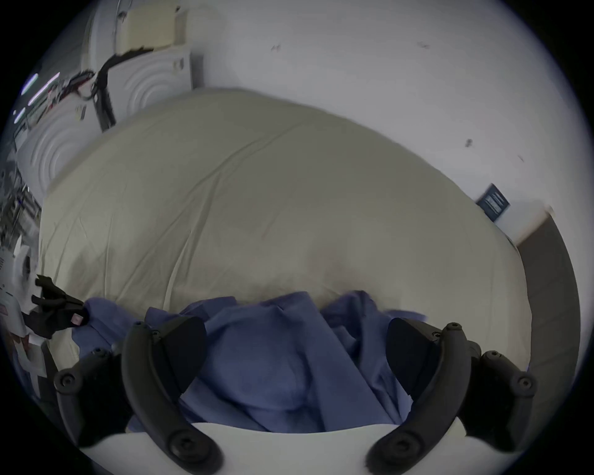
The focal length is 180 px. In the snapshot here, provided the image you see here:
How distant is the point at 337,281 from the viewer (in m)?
0.195

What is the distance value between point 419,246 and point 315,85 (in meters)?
0.757

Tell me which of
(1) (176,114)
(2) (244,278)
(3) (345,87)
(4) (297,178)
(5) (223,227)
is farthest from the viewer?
(3) (345,87)

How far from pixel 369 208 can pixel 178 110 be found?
1.987 ft

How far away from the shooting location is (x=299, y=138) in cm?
33.8

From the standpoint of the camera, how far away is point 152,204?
0.201 meters

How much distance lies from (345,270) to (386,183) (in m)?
0.219

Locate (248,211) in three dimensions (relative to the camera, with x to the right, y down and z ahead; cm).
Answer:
(-6.3, -3.4, 22.2)

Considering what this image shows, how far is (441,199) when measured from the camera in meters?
0.342

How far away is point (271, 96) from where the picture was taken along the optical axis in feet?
1.619

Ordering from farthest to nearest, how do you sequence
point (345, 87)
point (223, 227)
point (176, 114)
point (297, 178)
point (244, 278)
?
point (345, 87) → point (176, 114) → point (297, 178) → point (223, 227) → point (244, 278)

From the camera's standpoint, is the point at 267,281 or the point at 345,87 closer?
the point at 267,281

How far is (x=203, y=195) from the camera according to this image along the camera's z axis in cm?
22.3

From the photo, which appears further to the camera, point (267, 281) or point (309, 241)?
point (309, 241)

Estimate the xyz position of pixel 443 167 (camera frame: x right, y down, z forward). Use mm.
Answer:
(604, -292, 522)

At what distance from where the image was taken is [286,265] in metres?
0.195

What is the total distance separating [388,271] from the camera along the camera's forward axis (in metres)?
0.212

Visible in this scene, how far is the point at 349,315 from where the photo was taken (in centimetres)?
16.5

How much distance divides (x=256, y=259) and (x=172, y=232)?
117 mm

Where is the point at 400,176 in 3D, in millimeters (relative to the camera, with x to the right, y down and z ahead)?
(237, -139, 341)

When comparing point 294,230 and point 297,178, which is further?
point 297,178

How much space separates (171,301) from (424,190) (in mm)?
510

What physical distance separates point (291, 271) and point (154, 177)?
28.1cm
